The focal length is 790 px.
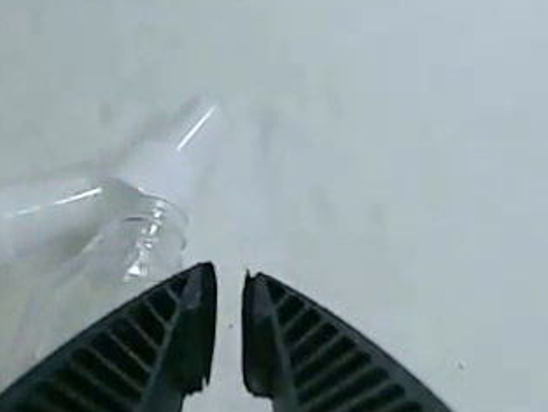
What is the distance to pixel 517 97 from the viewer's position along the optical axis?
0.881 ft

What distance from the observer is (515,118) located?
26.3cm

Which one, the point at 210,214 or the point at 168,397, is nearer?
the point at 168,397

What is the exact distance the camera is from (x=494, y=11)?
289 mm

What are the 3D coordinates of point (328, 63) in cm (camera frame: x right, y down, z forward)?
(1.8, -4.7, 25.7)

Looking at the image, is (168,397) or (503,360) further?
(503,360)

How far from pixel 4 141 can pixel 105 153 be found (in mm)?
28

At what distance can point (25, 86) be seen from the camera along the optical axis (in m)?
0.228

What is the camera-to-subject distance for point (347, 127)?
245 mm

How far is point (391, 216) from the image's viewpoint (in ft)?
0.760

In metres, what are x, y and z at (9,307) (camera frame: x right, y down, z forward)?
(-0.065, 0.025, 0.194)

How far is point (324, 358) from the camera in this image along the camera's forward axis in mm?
112

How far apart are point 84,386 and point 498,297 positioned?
5.93 inches

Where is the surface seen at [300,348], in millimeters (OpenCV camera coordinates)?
(4, 20, 115)

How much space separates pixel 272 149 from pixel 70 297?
73 millimetres

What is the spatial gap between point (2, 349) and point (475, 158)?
150 mm

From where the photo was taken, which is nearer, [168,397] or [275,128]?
[168,397]

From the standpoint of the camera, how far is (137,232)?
21.0 cm

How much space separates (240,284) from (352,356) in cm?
10.0

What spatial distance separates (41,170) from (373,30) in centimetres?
12.4

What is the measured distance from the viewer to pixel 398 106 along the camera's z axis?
25.4 cm
